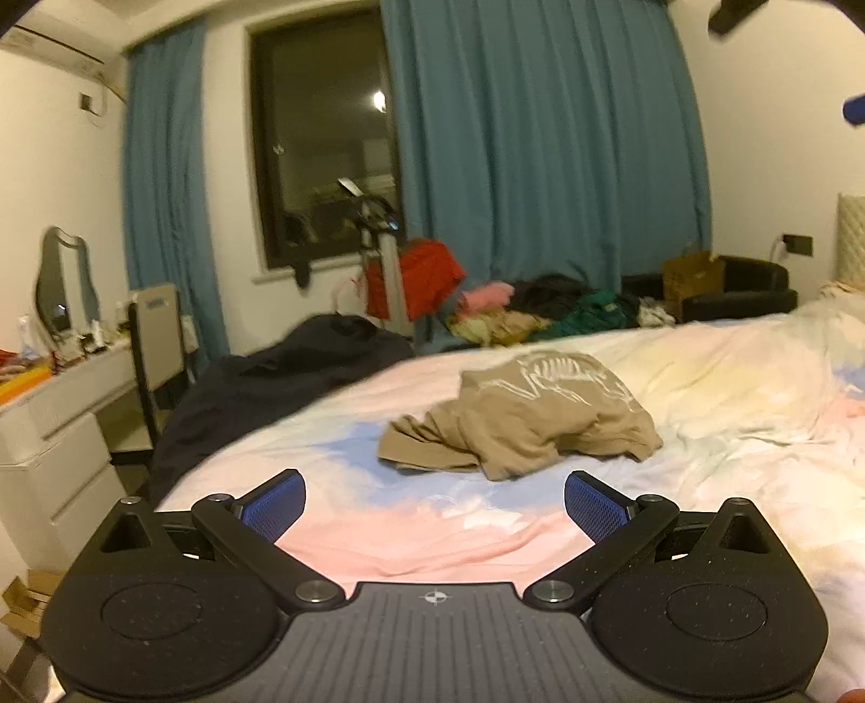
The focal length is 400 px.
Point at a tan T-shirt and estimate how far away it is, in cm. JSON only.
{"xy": [518, 416], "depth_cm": 47.7}
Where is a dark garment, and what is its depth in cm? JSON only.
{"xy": [551, 296], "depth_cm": 154.2}
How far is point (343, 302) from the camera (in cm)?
184.4
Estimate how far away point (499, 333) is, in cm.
144.8
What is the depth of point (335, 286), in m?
1.831
